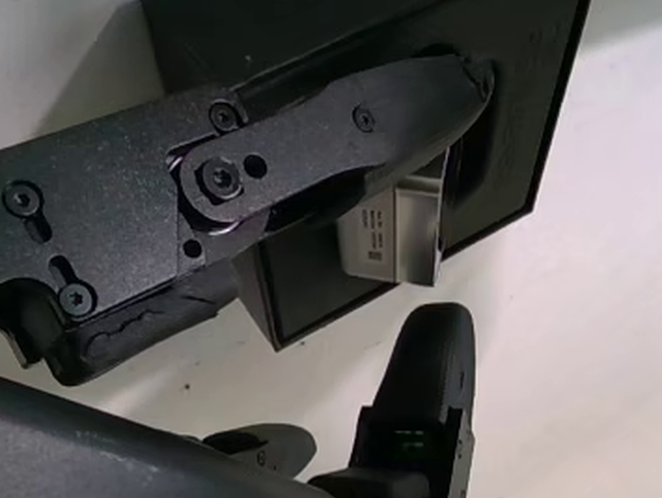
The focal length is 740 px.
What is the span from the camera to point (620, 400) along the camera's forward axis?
64.1 cm

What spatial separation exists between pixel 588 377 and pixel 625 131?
0.282 metres

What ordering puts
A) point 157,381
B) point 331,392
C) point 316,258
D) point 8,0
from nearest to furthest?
point 8,0 < point 316,258 < point 157,381 < point 331,392

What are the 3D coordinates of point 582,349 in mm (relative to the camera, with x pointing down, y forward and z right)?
(65, 477, 162)

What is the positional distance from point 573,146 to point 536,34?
0.134m

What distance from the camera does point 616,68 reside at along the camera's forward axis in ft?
0.865

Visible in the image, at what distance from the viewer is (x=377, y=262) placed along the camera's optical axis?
0.548 ft

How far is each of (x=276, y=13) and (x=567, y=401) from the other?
18.95 inches

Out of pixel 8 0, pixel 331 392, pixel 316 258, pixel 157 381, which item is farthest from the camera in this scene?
pixel 331 392

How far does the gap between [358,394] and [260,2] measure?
225mm

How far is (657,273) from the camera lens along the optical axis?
17.65 inches

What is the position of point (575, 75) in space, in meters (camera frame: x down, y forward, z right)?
(-0.057, 0.253, 0.081)

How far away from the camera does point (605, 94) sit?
272 millimetres

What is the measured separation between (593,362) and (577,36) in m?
0.388

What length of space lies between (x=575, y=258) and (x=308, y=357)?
156mm

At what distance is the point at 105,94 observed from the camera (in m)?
0.157

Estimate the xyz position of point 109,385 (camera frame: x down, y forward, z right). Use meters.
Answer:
(0.043, 0.223, -0.070)

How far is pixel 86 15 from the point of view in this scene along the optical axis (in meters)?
0.143

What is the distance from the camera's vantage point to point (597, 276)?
399mm

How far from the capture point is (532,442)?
579 millimetres

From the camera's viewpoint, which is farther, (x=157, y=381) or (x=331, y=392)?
(x=331, y=392)

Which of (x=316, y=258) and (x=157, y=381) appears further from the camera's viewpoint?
(x=157, y=381)
